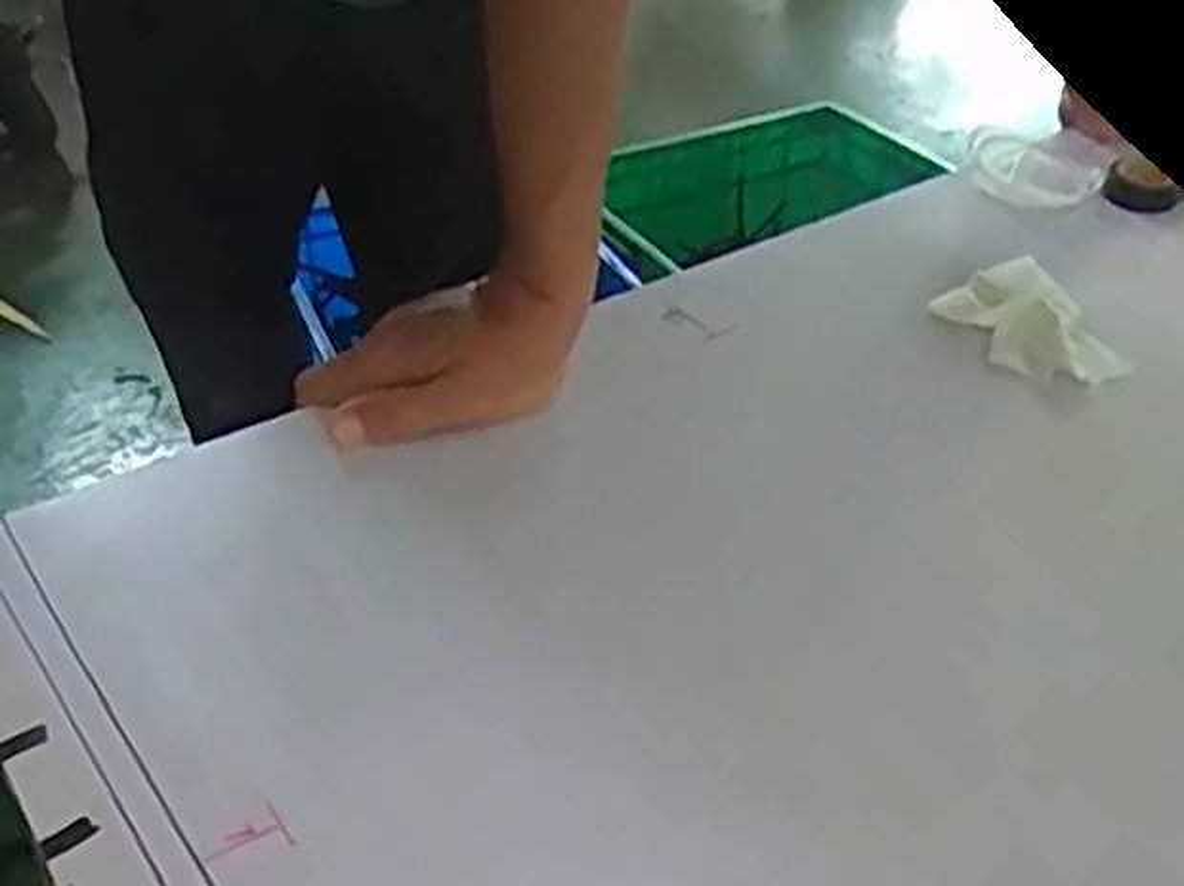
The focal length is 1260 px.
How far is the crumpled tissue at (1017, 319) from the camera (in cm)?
69.5
